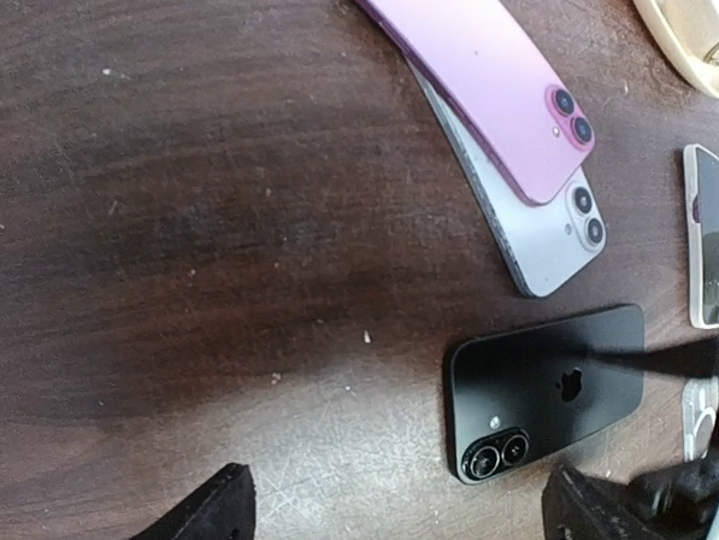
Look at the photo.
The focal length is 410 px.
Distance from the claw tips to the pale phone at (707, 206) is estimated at 32.5 cm.
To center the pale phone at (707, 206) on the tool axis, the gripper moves 25.1 cm right and 3.6 cm up.
